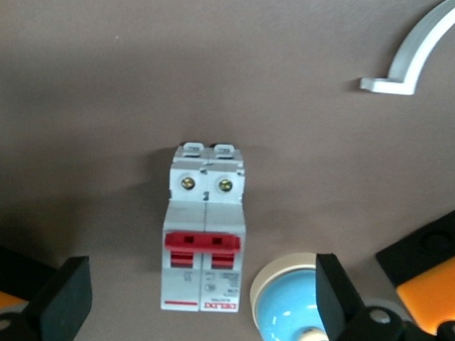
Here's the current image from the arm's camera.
To aim directly at the circuit breaker at pixel column 205, row 241, the end effector must shift, in its own camera frame, up.
